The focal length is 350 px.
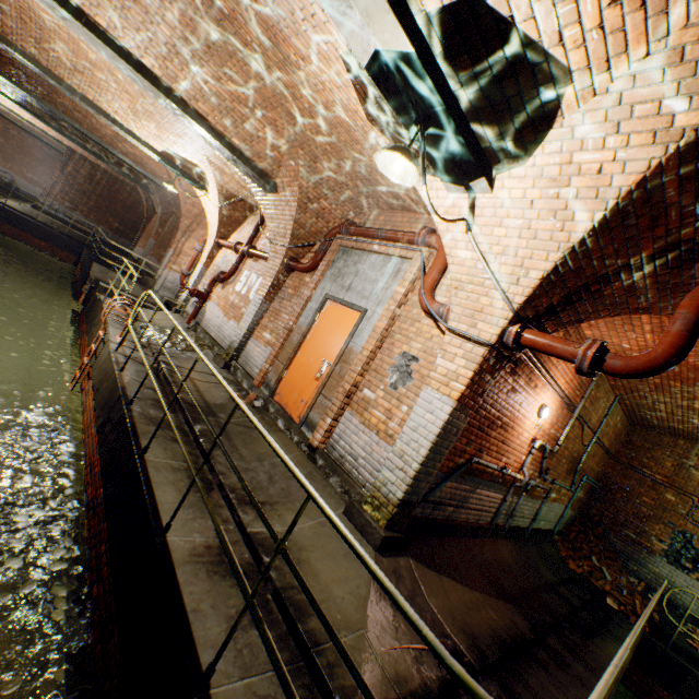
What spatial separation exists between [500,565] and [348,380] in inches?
164

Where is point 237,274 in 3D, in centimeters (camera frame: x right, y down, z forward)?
(-318, -213, 994)

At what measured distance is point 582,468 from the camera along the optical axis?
920 centimetres

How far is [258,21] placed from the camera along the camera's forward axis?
3.74 meters

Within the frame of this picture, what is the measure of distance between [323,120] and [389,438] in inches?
174

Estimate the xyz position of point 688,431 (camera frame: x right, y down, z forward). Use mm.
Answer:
(8900, 2164, 9172)

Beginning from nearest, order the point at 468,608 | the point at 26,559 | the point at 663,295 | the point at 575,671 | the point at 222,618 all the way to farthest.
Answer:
the point at 222,618 → the point at 663,295 → the point at 468,608 → the point at 575,671 → the point at 26,559

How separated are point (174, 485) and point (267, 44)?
16.6 feet

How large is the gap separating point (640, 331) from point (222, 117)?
7553 millimetres

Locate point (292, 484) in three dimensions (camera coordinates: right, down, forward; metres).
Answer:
(-0.76, 1.78, 4.61)

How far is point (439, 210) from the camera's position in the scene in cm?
420

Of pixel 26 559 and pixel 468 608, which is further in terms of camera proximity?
pixel 26 559

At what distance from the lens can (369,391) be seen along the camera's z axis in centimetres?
508

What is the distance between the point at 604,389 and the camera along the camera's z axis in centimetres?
799

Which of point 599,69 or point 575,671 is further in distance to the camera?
point 575,671

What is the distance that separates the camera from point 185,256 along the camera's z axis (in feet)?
49.6

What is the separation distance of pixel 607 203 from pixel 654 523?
11.2 meters

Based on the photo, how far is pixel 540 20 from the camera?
2.23 meters

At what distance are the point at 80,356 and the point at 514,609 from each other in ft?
33.8

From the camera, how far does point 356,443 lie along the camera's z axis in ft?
16.0

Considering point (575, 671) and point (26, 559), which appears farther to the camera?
point (26, 559)

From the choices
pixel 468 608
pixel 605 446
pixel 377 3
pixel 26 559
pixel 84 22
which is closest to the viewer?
pixel 377 3

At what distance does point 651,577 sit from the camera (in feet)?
30.9
